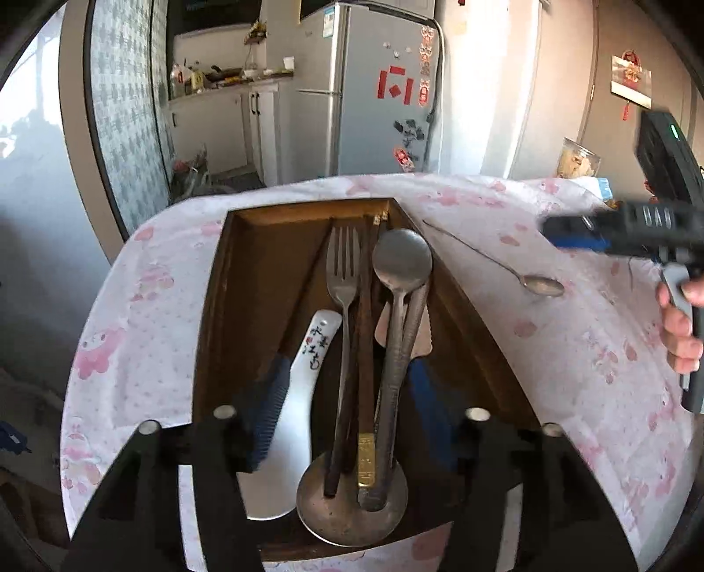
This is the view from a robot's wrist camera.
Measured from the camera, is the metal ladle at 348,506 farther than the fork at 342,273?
No
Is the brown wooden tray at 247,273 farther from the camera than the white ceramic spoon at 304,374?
Yes
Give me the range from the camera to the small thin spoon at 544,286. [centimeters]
Around 23.3 cm
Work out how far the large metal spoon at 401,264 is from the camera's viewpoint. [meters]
Around 0.194 m
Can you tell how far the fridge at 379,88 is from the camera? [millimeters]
Around 661 mm
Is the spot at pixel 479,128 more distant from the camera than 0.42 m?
Yes
